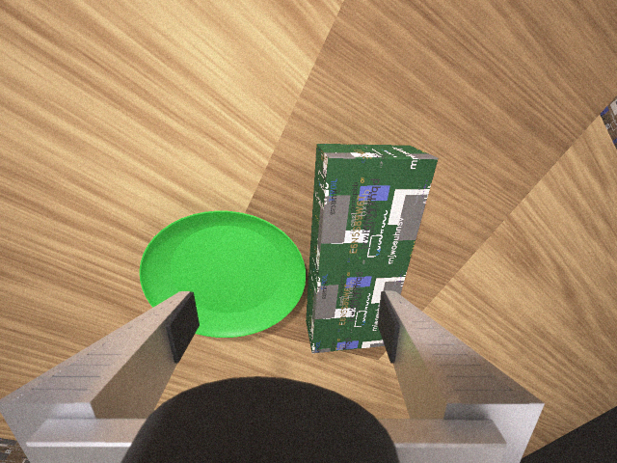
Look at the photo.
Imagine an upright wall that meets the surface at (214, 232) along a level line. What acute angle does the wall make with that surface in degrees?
90
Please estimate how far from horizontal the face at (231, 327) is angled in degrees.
36
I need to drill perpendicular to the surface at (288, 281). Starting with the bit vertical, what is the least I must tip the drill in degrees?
29
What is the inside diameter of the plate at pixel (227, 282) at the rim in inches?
6
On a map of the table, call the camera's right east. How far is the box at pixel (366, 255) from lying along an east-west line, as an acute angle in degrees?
87
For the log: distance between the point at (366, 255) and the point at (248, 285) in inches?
5
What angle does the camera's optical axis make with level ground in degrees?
60
